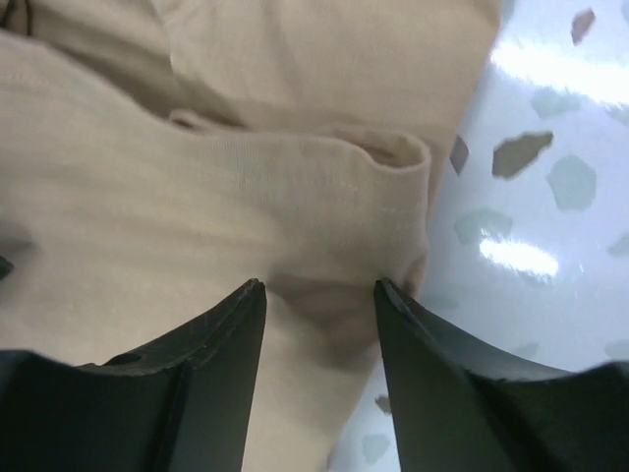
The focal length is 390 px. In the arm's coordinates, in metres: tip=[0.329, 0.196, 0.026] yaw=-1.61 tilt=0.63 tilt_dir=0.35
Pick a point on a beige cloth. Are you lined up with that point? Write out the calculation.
Beige cloth: at (319, 108)
Going straight down, the gripper lands at: (318, 288)
Error right in the image ≈ -0.001 m
Error up in the image ≈ 0.065 m
Image right, in the arm's axes = (cos(yaw), sin(yaw)) = (cos(-1.61), sin(-1.61)) = (-0.039, -0.999)
Image up, in the arm's axes = (-sin(yaw), cos(yaw)) = (0.999, -0.039)
Move = error right · image right + error up · image up = -0.001 · (-0.039, -0.999) + 0.065 · (0.999, -0.039) = (0.065, -0.002) m
New position = tip + move = (0.329, 0.196) + (0.065, -0.002) = (0.394, 0.194) m
Length of the move = √(0.065² + (-0.002)²) = 0.065 m
Lined up (within 0.02 m)? 0.065 ≥ 0.02, so no
